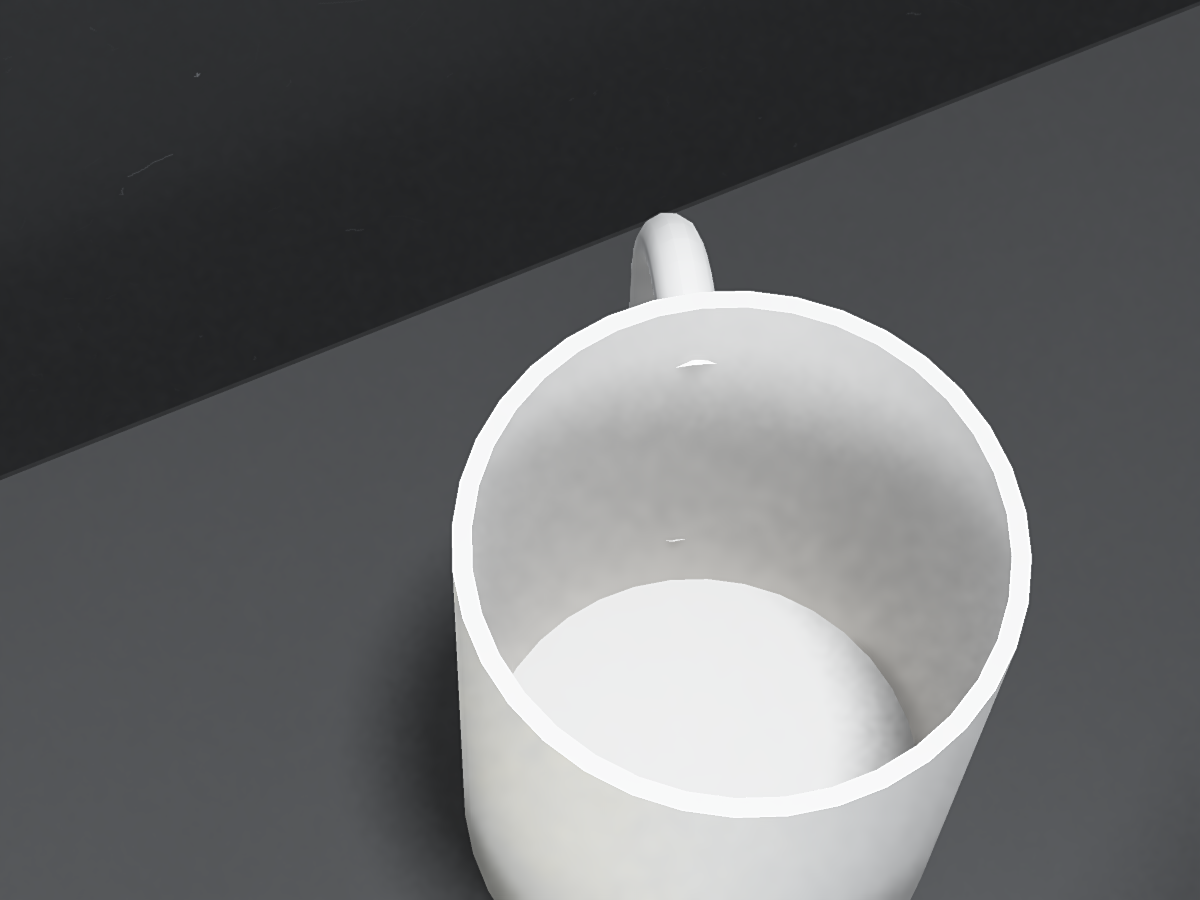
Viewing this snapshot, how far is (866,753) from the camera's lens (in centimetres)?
50.9

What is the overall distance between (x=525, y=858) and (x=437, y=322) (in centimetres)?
13.7

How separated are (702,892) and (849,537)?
0.283 feet

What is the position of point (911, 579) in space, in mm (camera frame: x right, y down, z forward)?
(54, 22, 478)

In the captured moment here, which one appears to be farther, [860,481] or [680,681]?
[680,681]

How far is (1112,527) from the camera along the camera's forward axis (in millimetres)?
536

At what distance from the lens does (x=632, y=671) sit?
1.691 feet

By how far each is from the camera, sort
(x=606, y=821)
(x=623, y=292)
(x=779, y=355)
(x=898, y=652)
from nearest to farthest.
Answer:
(x=606, y=821) < (x=779, y=355) < (x=898, y=652) < (x=623, y=292)

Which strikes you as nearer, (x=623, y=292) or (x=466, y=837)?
(x=466, y=837)

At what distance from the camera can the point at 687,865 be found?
415 millimetres

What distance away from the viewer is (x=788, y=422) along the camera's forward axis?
1.519ft

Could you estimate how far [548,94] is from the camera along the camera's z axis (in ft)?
2.113

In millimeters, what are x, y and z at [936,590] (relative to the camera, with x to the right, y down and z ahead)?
(57, 24, 468)

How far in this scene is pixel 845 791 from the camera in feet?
1.300

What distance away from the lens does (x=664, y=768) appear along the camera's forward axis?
507 mm

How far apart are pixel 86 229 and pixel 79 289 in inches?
0.91

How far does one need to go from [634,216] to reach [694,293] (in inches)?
11.11
